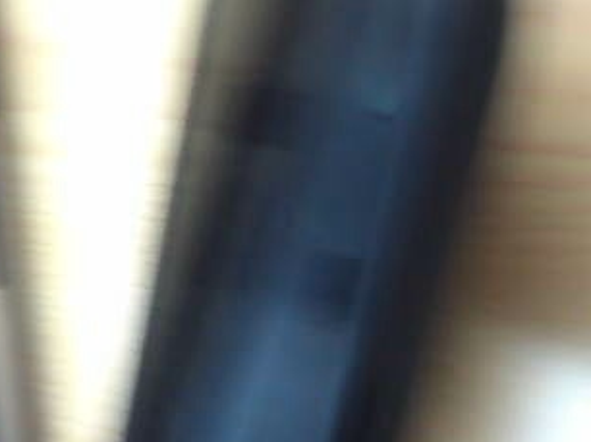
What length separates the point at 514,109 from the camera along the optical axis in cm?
12.7

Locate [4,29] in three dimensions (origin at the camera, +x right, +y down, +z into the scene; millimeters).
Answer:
(-58, -38, 174)

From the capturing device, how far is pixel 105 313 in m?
0.181

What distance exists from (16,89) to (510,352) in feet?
0.356

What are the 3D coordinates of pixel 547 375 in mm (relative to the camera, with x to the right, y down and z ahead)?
(38, 23, 134)

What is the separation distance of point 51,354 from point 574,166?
115 mm

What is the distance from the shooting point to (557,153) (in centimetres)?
12.5

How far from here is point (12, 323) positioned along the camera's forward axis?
0.592 feet

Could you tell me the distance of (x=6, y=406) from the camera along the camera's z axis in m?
0.179

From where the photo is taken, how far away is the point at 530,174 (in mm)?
128

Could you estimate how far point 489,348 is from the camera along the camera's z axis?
138 millimetres

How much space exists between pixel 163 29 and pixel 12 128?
4.1 centimetres

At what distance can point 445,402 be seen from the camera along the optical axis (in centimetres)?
14.4

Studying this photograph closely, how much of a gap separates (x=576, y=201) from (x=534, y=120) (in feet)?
0.043

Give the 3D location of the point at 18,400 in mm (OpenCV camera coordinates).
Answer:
(-57, 37, 182)

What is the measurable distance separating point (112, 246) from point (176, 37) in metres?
0.045

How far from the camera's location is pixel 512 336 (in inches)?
5.32
